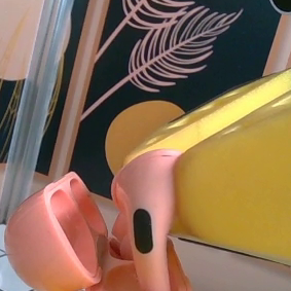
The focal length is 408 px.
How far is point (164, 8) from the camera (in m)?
0.72
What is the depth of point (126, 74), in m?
0.76
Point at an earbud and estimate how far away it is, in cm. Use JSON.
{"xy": [146, 226], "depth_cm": 7.5}
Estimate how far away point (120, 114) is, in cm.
76.5
